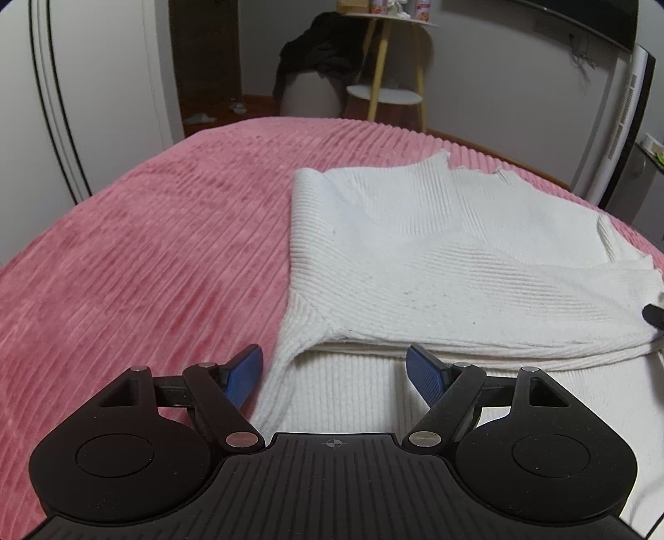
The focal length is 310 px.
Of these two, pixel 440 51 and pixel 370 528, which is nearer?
pixel 370 528

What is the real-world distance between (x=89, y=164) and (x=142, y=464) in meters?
1.163

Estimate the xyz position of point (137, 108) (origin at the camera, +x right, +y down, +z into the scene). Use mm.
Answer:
(-722, -614, 842)

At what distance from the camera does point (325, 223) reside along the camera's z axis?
0.237 m

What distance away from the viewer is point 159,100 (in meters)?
0.913

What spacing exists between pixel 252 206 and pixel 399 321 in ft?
0.574

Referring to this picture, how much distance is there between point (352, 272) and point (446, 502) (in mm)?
176

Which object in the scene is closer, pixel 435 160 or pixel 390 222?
pixel 390 222

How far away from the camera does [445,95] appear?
1.419 m

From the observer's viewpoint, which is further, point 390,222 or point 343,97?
point 343,97

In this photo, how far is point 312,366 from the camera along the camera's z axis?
0.573 feet

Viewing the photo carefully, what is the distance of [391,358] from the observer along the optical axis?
0.587 ft

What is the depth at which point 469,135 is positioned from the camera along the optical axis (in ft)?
4.939

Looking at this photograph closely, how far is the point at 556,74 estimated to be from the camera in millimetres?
989

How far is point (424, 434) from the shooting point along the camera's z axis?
0.210 ft

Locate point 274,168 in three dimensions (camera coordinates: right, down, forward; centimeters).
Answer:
(-6.4, -11.4, 31.5)

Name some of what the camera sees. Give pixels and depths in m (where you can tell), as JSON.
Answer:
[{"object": "pink ribbed bedspread", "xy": [145, 249], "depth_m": 0.232}, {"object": "white ribbed knit sweater", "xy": [436, 258], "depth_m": 0.222}, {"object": "white wardrobe", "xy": [83, 96]}]

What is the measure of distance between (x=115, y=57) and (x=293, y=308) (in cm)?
113.4
